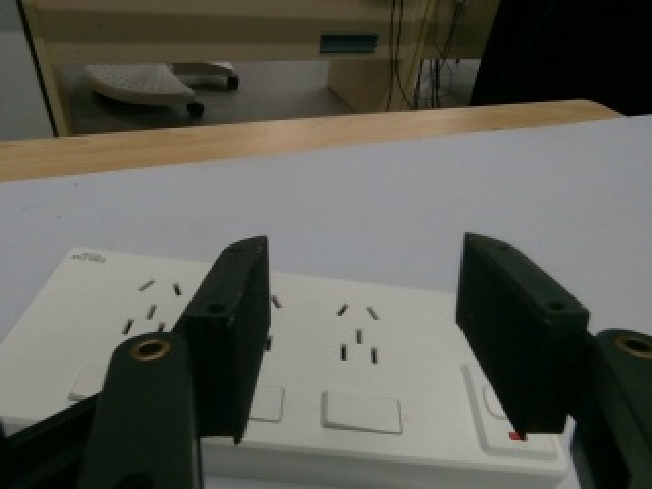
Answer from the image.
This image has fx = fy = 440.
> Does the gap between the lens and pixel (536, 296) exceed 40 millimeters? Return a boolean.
true
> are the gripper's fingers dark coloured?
yes, they're dark
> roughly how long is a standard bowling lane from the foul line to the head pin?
it's about 18 metres, or 60 feet.
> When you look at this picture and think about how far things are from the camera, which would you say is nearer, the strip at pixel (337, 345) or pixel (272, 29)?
strip at pixel (337, 345)
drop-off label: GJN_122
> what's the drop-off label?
the drop-off label is GJN_122.
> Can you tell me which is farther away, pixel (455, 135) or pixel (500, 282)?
pixel (455, 135)
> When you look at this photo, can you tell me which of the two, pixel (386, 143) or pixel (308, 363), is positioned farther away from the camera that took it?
pixel (386, 143)
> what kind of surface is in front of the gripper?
it's a pale table top with a light wood edge.
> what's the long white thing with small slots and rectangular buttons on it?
a power strip
